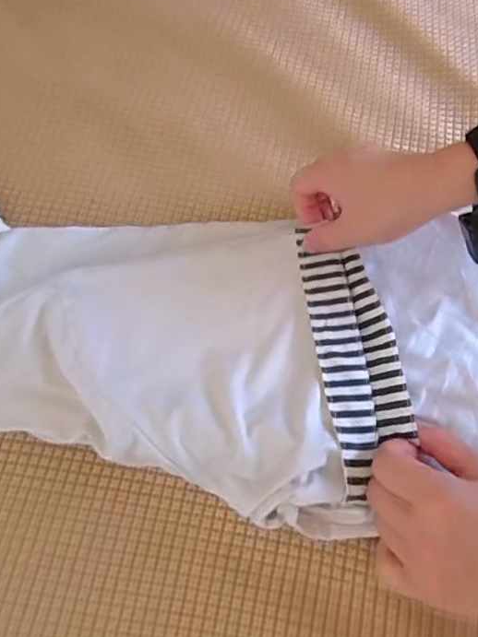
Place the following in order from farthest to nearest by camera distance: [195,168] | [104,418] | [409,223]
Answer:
[195,168]
[104,418]
[409,223]

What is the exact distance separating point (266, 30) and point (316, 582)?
421 millimetres

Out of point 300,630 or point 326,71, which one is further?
point 326,71

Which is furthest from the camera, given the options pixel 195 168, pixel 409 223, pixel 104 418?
pixel 195 168

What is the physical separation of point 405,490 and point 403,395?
62mm

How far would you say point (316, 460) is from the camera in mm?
357

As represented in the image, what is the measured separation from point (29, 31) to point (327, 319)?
0.370 meters

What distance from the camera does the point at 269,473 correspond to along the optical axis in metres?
0.363

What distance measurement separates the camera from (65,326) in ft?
1.243

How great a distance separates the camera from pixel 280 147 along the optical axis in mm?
443

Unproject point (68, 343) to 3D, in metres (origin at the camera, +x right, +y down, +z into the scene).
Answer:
(-0.103, 0.010, 0.377)

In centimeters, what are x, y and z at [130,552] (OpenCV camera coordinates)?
(-6.2, 13.2, 39.0)

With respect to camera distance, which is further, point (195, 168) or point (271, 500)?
point (195, 168)

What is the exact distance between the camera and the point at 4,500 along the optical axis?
0.403 m

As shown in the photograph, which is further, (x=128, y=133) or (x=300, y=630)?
(x=128, y=133)

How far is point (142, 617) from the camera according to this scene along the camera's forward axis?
38.1 cm

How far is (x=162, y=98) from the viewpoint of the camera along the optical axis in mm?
460

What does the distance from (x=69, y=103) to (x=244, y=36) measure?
163 mm

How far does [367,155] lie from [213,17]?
24.0cm

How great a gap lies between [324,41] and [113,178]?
22.1 cm

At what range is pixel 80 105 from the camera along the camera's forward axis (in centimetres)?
46.4

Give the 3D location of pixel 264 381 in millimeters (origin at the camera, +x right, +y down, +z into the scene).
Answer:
(18, 35, 382)

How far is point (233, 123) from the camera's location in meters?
0.454
